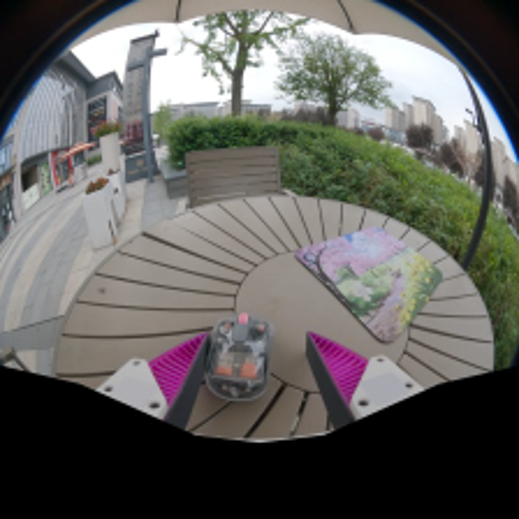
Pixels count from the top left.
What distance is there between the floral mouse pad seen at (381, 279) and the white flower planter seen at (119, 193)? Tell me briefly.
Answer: Around 326.2 cm, point to point.
